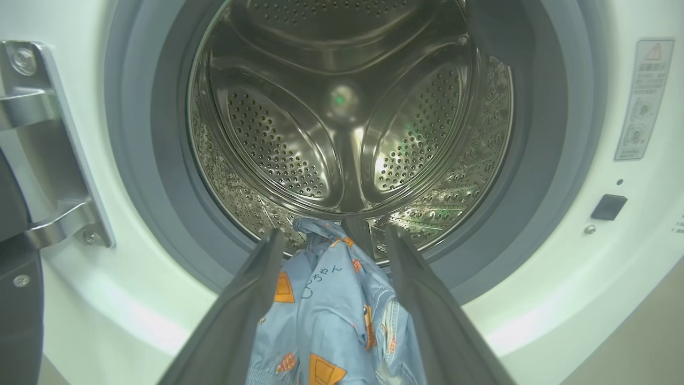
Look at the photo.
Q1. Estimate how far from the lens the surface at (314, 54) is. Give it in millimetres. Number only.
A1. 422

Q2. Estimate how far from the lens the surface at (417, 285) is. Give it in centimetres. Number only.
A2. 8

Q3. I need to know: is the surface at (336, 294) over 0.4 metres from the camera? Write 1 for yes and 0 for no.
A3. 0

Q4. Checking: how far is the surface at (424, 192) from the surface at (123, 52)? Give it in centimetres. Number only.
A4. 52

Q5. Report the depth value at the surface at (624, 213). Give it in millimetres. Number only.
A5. 204

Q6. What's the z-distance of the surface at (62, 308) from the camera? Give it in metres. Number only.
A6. 0.21

